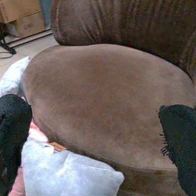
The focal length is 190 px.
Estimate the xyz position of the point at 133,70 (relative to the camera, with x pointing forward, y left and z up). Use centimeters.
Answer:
(66.0, -11.8, 9.2)

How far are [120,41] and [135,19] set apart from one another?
12.7cm

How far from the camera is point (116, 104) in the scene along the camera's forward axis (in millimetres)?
517

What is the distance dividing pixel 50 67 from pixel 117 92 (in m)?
0.275

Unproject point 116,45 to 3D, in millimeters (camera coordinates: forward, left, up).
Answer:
(885, -84, 237)

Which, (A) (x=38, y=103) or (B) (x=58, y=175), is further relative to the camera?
(A) (x=38, y=103)

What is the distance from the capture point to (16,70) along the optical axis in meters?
0.789

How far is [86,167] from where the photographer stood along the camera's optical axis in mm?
418

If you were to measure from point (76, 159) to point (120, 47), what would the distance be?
56.2 centimetres

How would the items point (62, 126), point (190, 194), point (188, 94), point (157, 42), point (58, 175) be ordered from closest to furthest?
point (190, 194) < point (58, 175) < point (62, 126) < point (188, 94) < point (157, 42)

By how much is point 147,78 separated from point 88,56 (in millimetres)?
241

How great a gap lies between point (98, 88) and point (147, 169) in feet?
0.812

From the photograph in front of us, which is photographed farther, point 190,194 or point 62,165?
point 62,165

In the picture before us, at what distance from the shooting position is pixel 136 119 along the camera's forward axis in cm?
48.4

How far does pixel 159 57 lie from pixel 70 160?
21.61 inches

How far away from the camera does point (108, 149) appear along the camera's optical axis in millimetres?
444

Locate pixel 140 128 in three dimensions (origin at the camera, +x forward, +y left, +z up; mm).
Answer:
(468, -99, -71)

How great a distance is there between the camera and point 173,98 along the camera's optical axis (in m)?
0.559

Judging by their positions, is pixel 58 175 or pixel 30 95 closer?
pixel 58 175

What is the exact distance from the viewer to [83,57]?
72.4cm

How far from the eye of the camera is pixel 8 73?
77.1cm

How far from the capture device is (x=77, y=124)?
1.599ft

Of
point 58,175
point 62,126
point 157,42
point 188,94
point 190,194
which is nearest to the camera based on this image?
point 190,194
